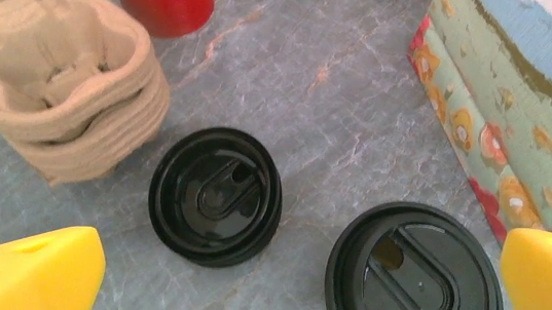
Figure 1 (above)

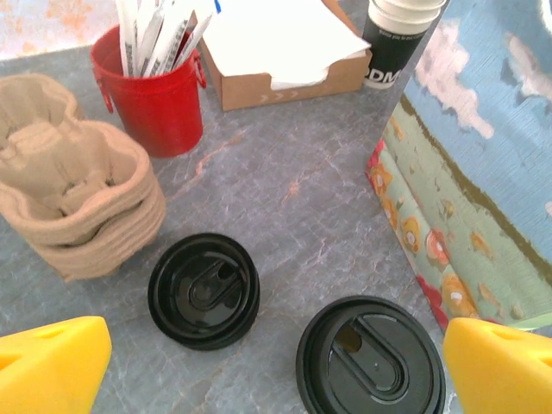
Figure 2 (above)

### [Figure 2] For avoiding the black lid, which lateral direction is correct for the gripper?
left

